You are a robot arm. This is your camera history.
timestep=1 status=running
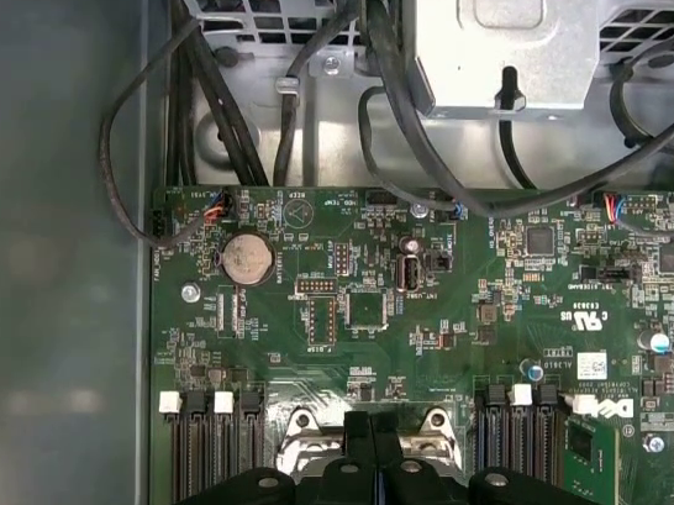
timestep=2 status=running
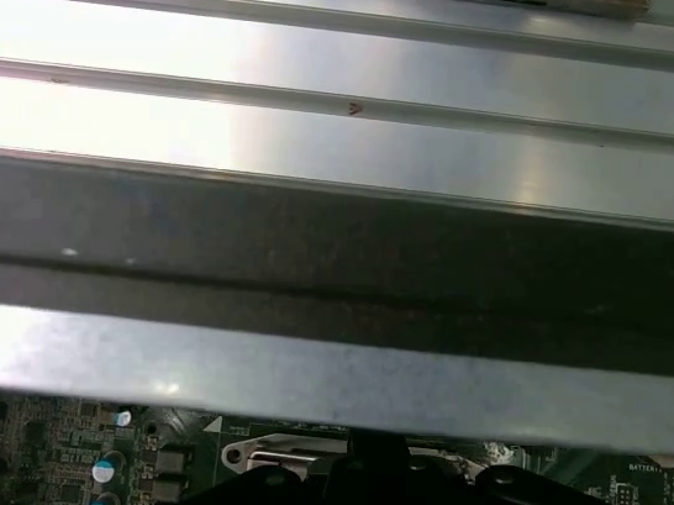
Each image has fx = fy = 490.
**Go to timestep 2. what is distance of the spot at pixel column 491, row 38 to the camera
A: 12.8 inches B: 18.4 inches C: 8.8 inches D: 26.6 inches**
C

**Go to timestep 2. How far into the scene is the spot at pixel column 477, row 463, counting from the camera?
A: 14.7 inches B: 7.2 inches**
B

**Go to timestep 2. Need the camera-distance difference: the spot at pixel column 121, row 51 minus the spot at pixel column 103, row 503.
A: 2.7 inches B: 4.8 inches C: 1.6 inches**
C

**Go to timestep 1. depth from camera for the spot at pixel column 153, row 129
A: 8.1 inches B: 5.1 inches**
A

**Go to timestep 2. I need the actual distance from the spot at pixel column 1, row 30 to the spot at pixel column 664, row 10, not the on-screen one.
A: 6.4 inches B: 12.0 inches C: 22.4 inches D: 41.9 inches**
B

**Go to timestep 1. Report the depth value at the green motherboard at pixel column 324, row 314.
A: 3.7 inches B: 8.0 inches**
B

